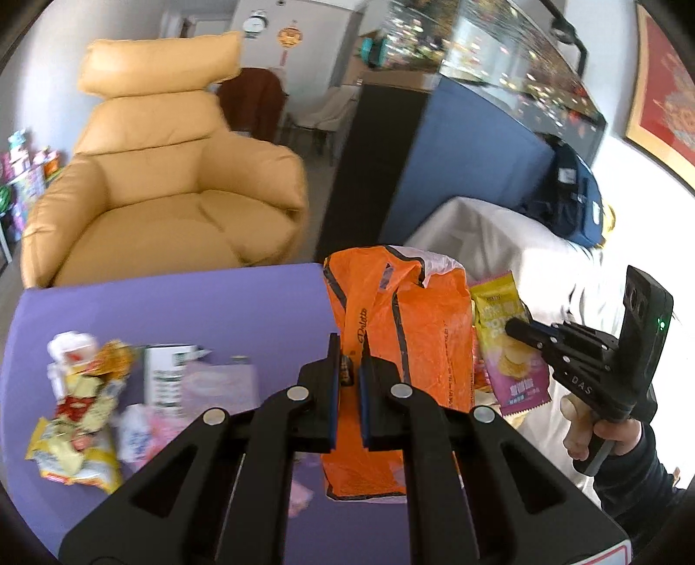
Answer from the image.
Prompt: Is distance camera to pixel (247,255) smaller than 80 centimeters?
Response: yes

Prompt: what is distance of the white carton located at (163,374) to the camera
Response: About 20.4 centimeters.

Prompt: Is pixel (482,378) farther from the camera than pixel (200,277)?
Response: no

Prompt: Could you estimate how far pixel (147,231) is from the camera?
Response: That's 45.6 centimeters.

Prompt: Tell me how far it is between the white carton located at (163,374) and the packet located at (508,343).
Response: roughly 32.5 centimeters

